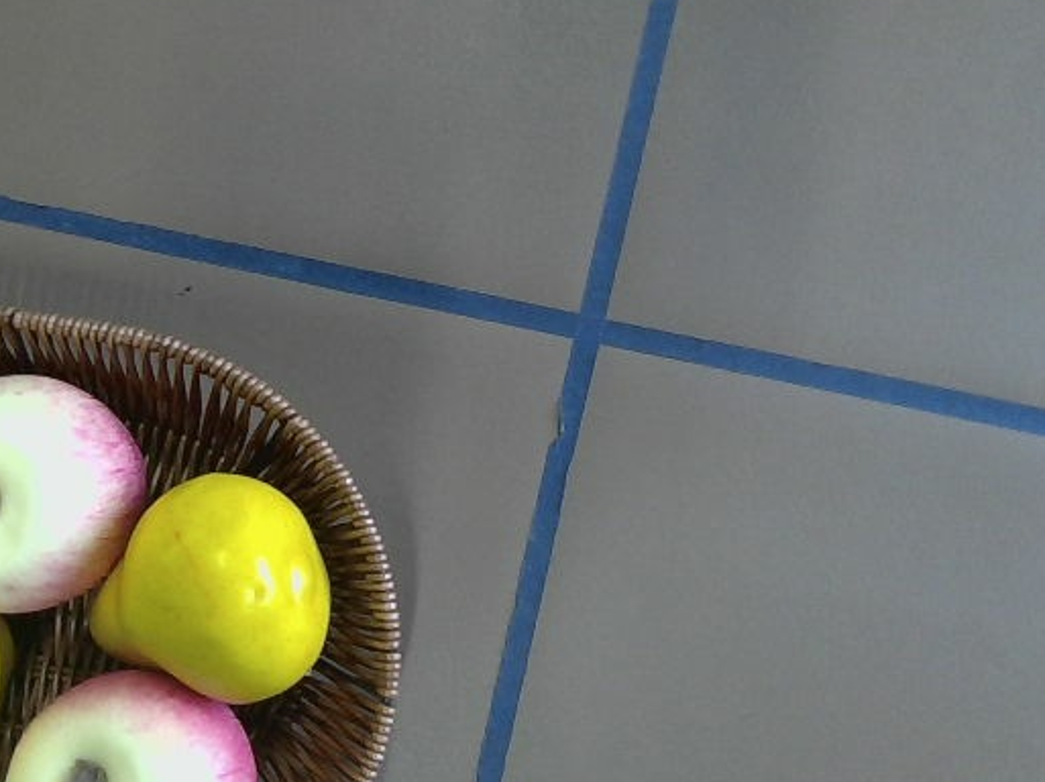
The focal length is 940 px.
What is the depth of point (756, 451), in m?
0.361
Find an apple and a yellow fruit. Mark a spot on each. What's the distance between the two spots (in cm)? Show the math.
Apple: pixel (19, 481), depth ≈ 29.9 cm
Yellow fruit: pixel (212, 597), depth ≈ 29.1 cm
Gap in the image plane ≈ 7.2 cm
Depth gap = 29.9 - 29.1 = 0.8 cm
Total distance = √(gap in the image plane² + depth gap²) = √(7.2² + 0.8²) = 7.2 cm
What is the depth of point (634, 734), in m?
0.365
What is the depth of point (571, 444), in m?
0.366
